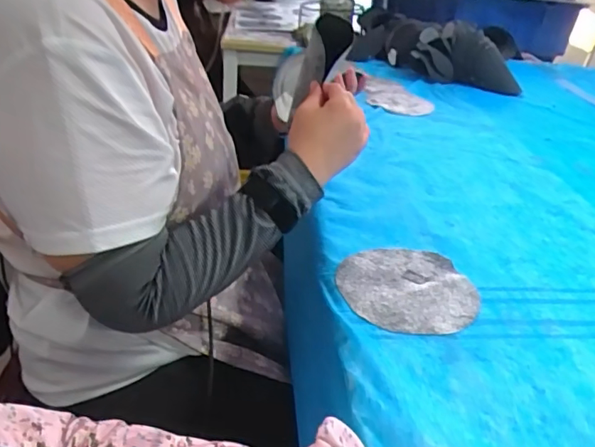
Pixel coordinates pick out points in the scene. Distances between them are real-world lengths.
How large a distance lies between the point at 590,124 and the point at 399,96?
416 mm

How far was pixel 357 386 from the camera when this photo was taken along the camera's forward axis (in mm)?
443

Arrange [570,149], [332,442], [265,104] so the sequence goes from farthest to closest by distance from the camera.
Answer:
[570,149]
[265,104]
[332,442]

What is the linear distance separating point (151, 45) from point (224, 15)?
6.218 ft

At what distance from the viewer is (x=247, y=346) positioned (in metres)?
0.714

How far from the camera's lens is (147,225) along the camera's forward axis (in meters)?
0.515

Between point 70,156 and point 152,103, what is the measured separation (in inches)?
4.10

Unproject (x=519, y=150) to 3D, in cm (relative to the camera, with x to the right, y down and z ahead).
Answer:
(41.4, -13.6, 97.7)

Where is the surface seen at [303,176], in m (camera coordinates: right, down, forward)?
(0.007, -0.050, 0.564)

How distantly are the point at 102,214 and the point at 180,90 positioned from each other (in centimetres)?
20.1

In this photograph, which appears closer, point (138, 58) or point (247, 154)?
point (138, 58)

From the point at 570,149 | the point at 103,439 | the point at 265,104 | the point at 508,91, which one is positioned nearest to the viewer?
the point at 103,439

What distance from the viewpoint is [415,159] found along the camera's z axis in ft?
3.017

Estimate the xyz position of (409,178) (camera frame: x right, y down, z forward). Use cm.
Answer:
(17.9, -7.2, 83.9)

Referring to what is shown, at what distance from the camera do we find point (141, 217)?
50.8cm

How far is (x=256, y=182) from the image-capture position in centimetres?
57.2

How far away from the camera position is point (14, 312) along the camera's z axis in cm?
66.2

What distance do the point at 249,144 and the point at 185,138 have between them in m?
0.285

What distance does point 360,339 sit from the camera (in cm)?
49.3

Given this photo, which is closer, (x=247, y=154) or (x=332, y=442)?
(x=332, y=442)

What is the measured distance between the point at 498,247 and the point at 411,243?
110 mm

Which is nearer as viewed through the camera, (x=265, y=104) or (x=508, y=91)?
(x=265, y=104)

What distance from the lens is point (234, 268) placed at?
0.564 m
